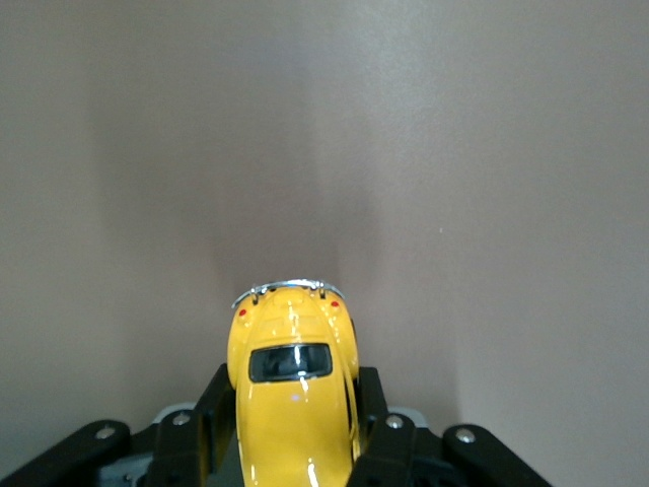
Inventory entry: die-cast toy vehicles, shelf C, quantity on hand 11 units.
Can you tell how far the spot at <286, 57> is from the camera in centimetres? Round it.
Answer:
20 cm
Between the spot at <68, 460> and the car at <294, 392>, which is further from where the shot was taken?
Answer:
the car at <294, 392>
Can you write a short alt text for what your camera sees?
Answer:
A yellow toy car is held between black gripper fingers in front of a plain grey surface.
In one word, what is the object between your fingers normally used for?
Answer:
Play
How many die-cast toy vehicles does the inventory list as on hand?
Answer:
The inventory lists 11 units on hand.
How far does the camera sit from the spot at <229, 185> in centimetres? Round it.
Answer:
20 cm
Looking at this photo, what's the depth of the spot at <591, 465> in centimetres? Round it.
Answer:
21 cm
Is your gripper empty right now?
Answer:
No, it's holding something.
